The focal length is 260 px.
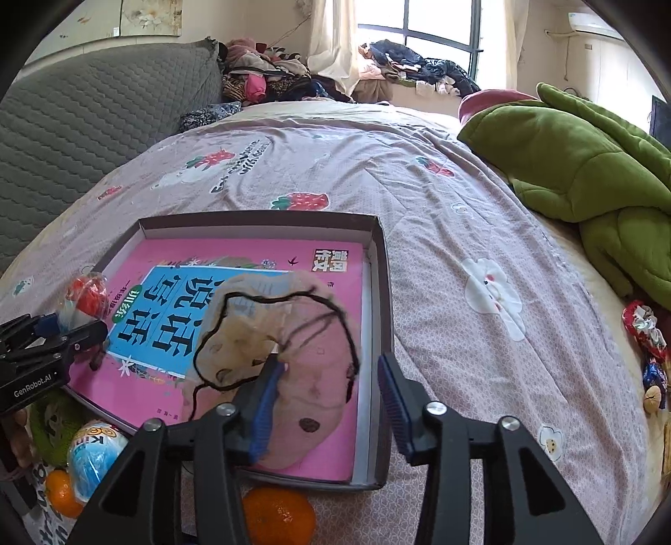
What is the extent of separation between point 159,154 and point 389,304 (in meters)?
0.754

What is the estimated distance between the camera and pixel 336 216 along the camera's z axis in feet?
0.810

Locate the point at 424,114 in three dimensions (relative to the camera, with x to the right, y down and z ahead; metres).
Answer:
(0.475, -0.935, 1.044)

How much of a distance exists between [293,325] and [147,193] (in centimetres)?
45.2

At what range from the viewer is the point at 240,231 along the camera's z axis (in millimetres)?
259

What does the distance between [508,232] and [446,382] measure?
25.9 cm

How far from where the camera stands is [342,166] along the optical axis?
39.5 cm

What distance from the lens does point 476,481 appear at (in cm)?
10.4

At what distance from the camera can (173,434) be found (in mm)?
65

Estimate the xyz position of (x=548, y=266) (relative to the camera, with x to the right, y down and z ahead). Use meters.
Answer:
(0.256, -0.032, 0.225)

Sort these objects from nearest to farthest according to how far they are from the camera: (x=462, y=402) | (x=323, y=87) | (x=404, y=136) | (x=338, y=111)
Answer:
(x=462, y=402), (x=404, y=136), (x=338, y=111), (x=323, y=87)

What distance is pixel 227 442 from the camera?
0.211 feet

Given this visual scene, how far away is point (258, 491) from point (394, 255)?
0.225m

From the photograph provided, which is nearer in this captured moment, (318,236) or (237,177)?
(318,236)

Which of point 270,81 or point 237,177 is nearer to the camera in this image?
point 237,177

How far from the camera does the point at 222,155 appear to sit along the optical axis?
455 mm

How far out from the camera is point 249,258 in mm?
239

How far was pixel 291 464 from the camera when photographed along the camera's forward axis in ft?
0.356

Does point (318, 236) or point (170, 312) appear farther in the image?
point (318, 236)

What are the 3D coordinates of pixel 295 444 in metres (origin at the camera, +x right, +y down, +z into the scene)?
(-0.018, 0.073, 0.109)

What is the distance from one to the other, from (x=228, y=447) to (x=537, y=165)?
0.623 meters

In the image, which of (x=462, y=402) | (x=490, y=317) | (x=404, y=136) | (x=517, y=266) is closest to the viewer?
(x=462, y=402)

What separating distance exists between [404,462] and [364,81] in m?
2.642
